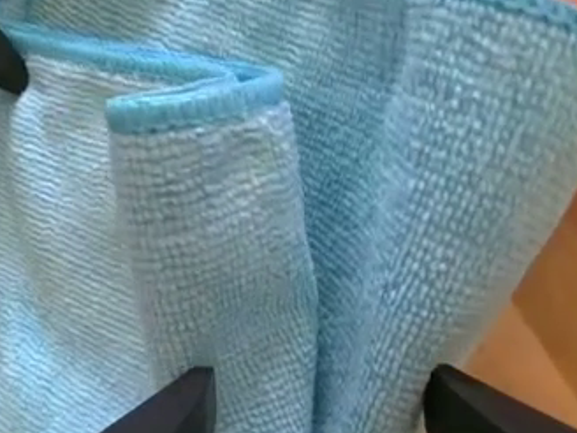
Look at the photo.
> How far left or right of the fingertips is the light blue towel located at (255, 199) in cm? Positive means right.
-1.3
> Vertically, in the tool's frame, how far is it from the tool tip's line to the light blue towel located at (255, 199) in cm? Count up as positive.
+3.4
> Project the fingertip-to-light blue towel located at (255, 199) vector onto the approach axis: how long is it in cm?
1.2
